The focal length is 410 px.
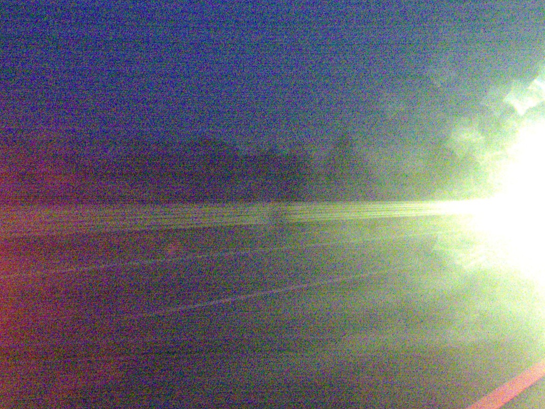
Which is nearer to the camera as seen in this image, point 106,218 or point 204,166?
point 106,218

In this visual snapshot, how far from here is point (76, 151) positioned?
284 cm

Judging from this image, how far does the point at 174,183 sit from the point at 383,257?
205 ft

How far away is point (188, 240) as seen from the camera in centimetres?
1273

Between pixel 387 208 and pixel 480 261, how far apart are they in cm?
1002

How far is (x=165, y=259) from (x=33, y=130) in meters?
6.99

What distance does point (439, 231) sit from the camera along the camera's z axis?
49.8ft

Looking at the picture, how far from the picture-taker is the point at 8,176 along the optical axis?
2.53 meters

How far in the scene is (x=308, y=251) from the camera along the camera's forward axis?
10.3m

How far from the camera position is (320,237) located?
13.4m

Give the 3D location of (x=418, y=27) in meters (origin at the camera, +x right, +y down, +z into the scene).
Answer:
(0.42, -0.49, 1.15)

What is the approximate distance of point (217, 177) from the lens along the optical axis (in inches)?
2749

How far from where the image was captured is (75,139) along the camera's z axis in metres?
2.55

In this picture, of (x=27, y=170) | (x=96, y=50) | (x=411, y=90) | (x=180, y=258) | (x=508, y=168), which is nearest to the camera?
(x=411, y=90)

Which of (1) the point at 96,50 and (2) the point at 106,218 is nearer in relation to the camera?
(1) the point at 96,50

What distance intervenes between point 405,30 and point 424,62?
10 cm

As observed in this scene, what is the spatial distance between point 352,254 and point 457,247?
127 inches

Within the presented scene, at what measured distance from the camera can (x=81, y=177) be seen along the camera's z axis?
138 feet

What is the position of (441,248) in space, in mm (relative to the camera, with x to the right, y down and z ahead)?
(4457, 1123, 10650)

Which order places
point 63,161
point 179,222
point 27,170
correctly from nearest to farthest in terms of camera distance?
point 27,170
point 63,161
point 179,222

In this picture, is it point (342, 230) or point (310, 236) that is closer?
point (310, 236)

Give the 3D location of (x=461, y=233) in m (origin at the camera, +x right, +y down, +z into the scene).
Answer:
(6.68, 1.01, 14.19)

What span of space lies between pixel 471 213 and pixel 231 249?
18.0m
